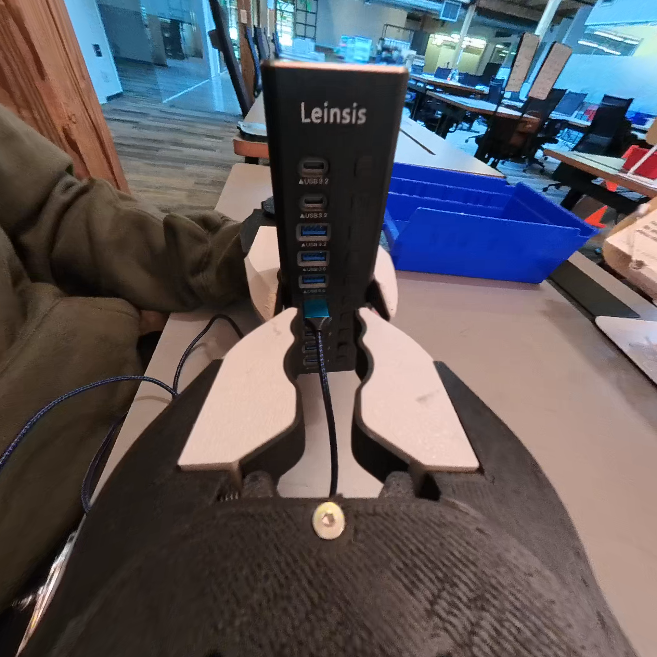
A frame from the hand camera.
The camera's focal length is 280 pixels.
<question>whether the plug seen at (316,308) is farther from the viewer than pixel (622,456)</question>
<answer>no</answer>
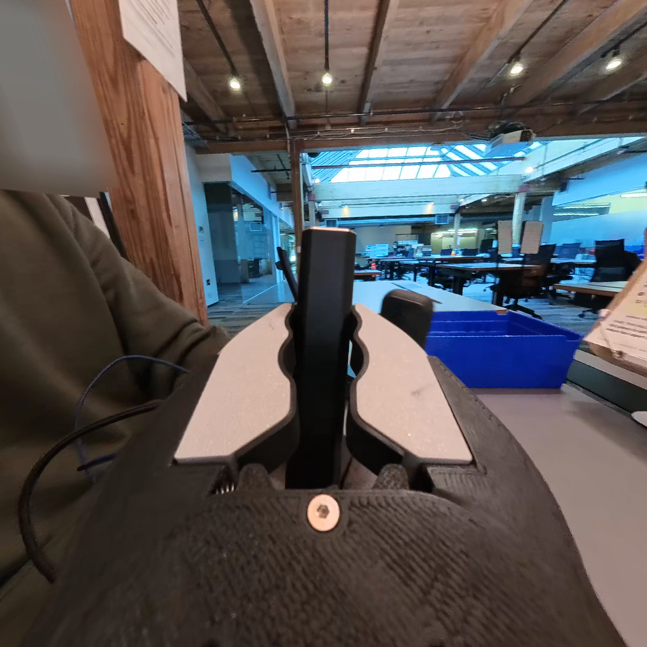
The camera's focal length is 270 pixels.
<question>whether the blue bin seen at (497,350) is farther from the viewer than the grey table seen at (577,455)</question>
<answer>yes</answer>
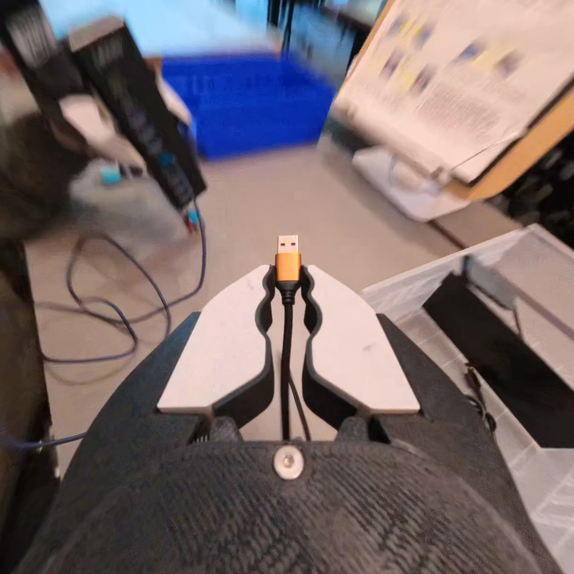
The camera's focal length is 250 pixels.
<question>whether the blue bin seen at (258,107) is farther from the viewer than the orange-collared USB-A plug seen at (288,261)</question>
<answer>yes</answer>
